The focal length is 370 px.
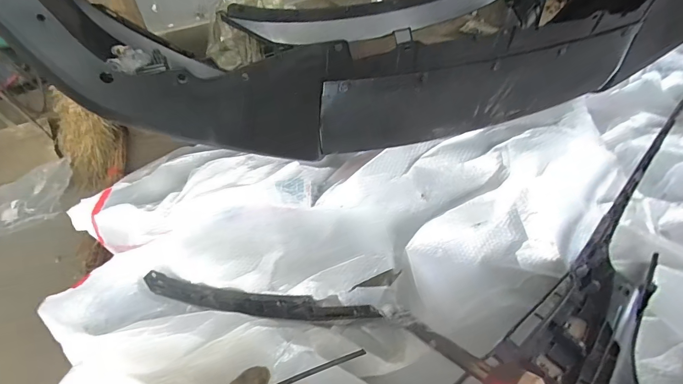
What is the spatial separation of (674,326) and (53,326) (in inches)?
50.94

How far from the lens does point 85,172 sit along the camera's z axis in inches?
48.75

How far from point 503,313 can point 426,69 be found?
0.593m

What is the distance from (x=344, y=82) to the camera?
2.347 ft

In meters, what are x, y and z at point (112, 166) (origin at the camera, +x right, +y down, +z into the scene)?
(-0.797, -0.090, 1.271)

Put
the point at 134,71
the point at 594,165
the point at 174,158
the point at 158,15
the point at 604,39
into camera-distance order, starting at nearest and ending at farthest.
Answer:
the point at 134,71
the point at 604,39
the point at 594,165
the point at 174,158
the point at 158,15

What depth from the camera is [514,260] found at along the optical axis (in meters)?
0.894

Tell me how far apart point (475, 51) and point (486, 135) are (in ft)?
0.831

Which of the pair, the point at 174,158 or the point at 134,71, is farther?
the point at 174,158

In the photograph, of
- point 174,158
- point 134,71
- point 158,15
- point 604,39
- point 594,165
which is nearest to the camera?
point 134,71

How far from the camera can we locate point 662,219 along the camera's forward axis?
0.989 metres

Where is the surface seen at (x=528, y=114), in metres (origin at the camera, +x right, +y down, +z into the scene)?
(0.485, -0.201, 0.948)

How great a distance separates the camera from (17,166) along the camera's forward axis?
1316mm

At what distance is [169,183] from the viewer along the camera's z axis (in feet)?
3.596

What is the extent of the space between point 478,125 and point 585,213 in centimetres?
39.1

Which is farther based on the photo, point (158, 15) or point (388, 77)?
point (158, 15)

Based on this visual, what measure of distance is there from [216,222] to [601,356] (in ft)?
3.011

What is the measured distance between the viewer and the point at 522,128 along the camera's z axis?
95.2cm

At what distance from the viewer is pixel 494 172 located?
89.7 cm

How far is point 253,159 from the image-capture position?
1.027m

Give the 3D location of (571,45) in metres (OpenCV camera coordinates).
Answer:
(0.531, -0.339, 0.846)

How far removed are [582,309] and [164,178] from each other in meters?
1.130

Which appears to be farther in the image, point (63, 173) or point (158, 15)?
point (158, 15)
